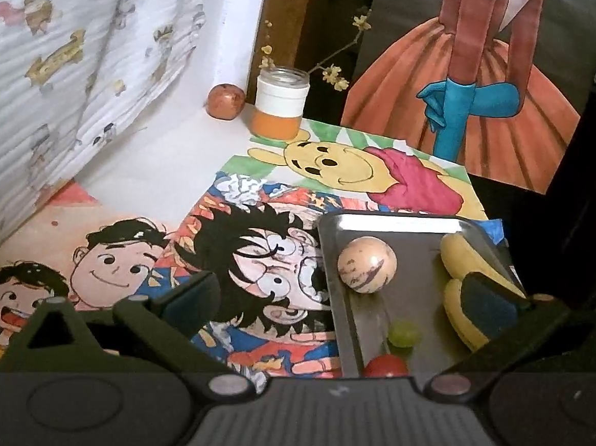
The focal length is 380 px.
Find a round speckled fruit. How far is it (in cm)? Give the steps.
Pixel: (367, 265)
Edges: (346, 285), (387, 244)
Apparent size = sqrt((387 - 346)^2 + (285 - 244)^2) = 58 px
Actual size ≈ 5.0 cm
Depth = focal length * actual size / apparent size = 380 * 5.0 / 58 = 32.8 cm
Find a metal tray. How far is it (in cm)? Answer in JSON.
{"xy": [362, 320], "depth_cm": 30.8}
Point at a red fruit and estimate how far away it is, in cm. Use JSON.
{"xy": [386, 367], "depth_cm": 24.2}
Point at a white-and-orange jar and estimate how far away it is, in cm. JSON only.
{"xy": [281, 108], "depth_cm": 57.0}
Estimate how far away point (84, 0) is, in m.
0.239
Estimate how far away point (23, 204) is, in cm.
24.2
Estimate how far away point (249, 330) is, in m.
0.269
